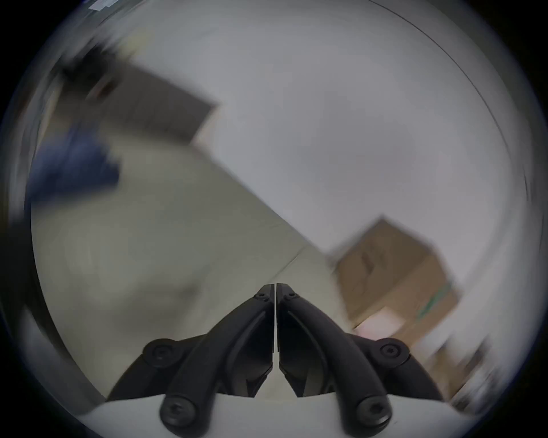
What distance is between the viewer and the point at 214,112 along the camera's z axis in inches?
41.55

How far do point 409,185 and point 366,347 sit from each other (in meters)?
1.273

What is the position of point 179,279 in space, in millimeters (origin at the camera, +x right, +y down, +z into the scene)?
(-214, 137, 312)

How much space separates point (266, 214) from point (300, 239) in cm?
26.7

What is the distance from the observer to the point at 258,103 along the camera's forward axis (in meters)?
0.979

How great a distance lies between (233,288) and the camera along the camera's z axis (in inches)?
15.37

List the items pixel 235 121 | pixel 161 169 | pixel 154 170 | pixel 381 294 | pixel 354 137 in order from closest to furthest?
pixel 381 294 → pixel 154 170 → pixel 161 169 → pixel 354 137 → pixel 235 121

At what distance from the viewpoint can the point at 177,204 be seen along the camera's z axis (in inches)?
20.29

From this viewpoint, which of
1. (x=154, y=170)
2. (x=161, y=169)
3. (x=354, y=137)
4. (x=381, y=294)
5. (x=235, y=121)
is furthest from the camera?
(x=235, y=121)

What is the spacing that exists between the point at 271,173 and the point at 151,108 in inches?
35.22

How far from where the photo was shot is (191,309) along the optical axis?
10.80 inches

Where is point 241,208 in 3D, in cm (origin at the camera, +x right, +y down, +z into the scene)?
(-17.1, -5.6, 82.9)

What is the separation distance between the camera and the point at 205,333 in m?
0.248

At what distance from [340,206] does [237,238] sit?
752 millimetres

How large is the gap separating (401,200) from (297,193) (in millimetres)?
764

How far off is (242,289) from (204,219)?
29.6 cm

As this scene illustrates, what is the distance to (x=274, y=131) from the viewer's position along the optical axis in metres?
1.011

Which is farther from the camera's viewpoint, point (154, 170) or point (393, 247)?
point (393, 247)

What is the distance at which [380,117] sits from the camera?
31.91 inches

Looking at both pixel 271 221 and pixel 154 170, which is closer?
pixel 154 170

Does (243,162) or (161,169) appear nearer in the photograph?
(161,169)

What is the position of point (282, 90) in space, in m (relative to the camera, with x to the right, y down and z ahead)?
(0.061, -0.921, 0.919)

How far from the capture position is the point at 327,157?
97.8 centimetres
